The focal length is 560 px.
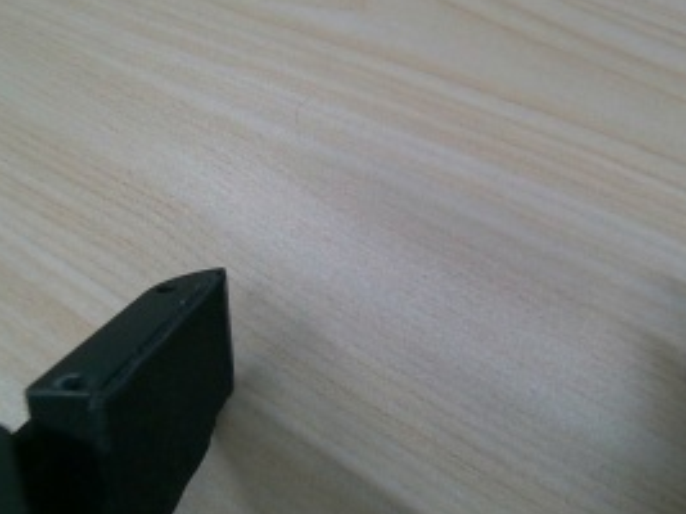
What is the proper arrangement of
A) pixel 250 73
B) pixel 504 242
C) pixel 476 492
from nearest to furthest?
pixel 476 492
pixel 504 242
pixel 250 73

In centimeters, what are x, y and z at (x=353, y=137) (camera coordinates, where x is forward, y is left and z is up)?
(13.0, -0.3, 2.8)

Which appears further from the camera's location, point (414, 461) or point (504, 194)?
point (504, 194)

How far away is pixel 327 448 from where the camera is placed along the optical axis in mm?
98

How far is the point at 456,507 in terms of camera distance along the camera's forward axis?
3.59 inches

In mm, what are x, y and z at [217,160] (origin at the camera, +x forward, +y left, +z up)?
(131, 28, 22)

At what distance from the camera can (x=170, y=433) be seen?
71 mm

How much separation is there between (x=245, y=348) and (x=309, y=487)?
2.8 cm

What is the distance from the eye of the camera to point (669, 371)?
0.319ft

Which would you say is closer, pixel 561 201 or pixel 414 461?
pixel 414 461

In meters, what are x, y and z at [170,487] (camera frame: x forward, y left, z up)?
(0.071, 0.021, -0.028)

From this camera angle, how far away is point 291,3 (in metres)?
0.15

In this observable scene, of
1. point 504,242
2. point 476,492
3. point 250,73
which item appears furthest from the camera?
point 250,73

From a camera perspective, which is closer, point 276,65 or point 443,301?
point 443,301

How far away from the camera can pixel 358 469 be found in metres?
0.10

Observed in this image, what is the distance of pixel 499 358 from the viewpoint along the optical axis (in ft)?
0.34

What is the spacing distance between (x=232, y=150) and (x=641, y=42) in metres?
0.11

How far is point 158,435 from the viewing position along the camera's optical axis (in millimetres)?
68

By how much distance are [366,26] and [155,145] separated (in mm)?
62

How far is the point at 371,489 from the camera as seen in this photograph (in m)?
0.09

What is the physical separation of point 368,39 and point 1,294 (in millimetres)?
102

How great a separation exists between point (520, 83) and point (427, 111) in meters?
0.03

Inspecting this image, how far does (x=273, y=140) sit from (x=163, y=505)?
0.277 feet
